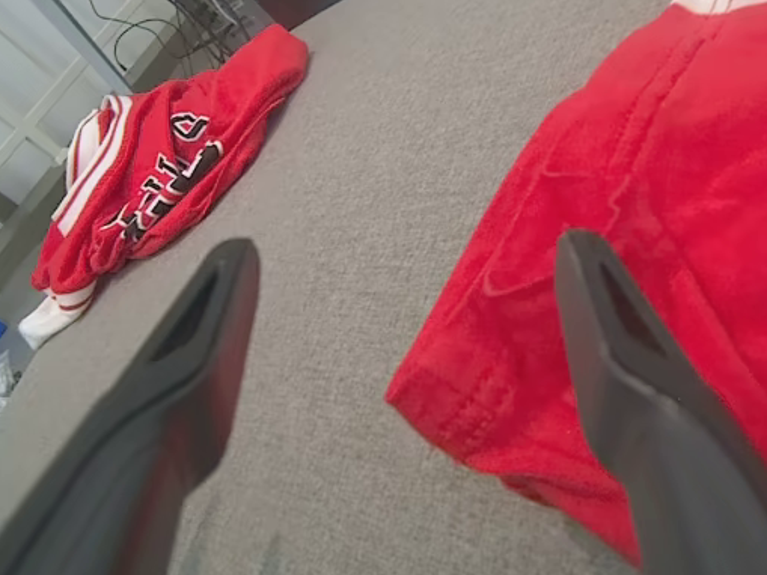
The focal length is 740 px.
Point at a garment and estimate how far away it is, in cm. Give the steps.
Location: (168, 142)
Opposite edges: (41, 248), (300, 40)
Apparent span = sqrt((300 - 41)^2 + (248 - 40)^2) = 332 px
Real span ≈ 25.8 cm
Distance = focal length * real span / apparent span = 740 * 25.8 / 332 = 57.5 cm
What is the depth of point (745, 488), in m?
0.07
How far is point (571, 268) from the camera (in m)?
0.10
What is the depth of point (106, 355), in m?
0.44
